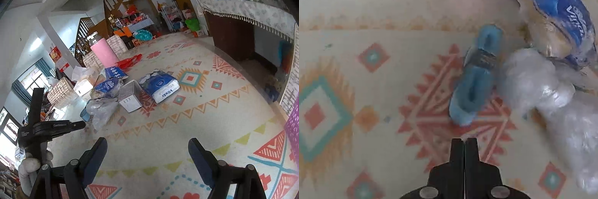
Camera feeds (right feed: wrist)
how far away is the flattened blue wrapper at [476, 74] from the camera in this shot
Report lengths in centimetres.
I'd say 13.2 cm.
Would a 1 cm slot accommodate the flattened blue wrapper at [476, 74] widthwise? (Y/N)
N
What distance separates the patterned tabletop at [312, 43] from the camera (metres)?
Looks like 0.148 m.
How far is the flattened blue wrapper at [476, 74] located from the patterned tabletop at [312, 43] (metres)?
Estimated: 0.124 m.
